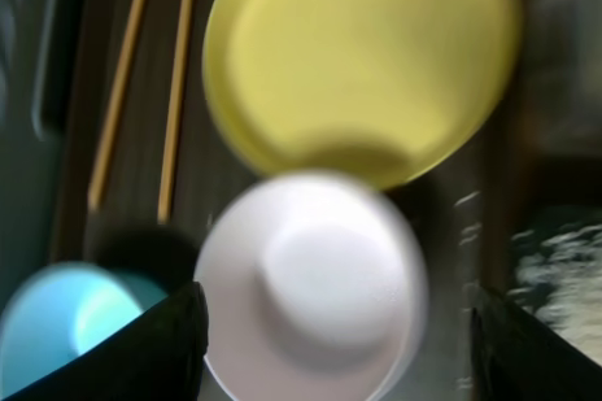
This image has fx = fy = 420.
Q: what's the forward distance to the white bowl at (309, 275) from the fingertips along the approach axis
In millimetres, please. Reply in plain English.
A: The forward distance from the fingertips along the approach axis to the white bowl at (309, 275) is 121 millimetres.
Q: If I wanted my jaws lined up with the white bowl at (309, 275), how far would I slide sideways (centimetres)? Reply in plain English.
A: The lateral move that lines the hand up with the white bowl at (309, 275) is 1.4 centimetres to the left.
